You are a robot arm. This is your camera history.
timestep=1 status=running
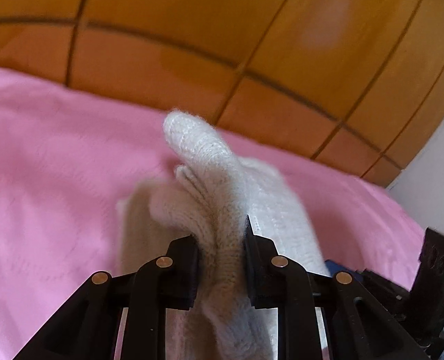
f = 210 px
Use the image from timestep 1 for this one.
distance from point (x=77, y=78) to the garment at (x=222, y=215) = 45.6 centimeters
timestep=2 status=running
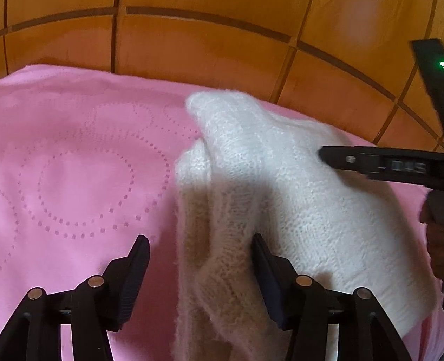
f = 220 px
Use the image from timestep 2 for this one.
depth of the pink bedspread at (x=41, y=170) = 15.7 centimeters
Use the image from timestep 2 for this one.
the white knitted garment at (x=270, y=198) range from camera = 14.3 centimeters
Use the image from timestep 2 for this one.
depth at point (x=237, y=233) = 12.0 centimeters
